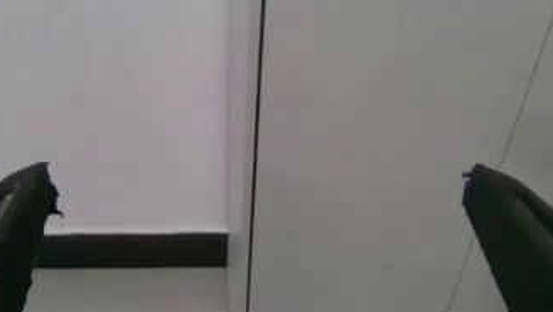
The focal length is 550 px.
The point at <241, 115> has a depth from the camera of 50 centimeters.
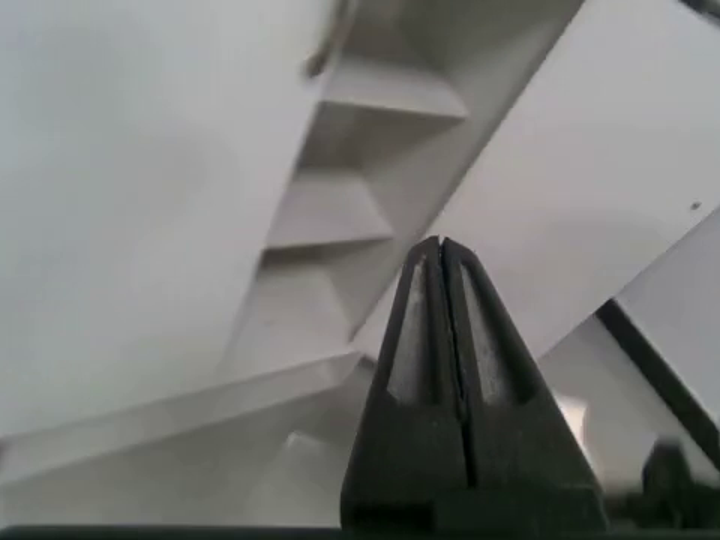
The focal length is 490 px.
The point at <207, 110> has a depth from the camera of 31 centimeters.
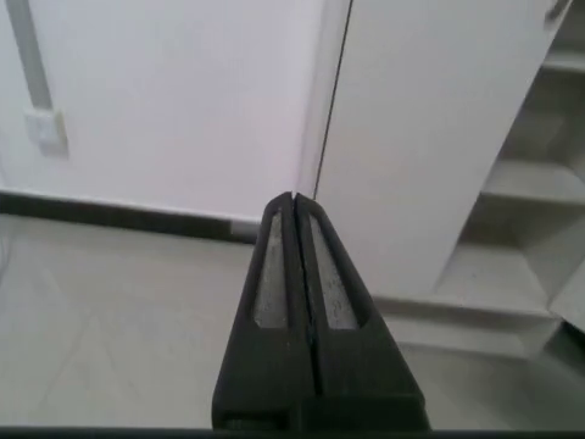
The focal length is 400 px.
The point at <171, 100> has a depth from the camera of 78 centimeters.
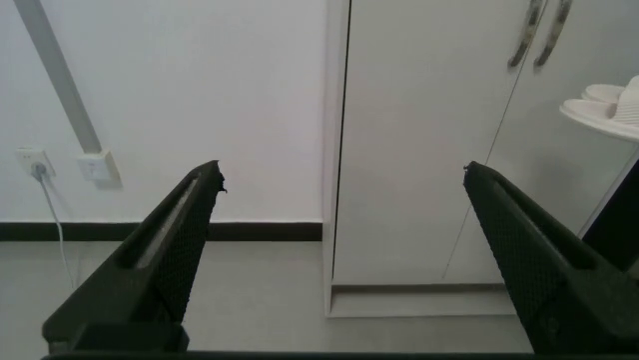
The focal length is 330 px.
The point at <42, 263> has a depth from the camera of 86 centimeters.
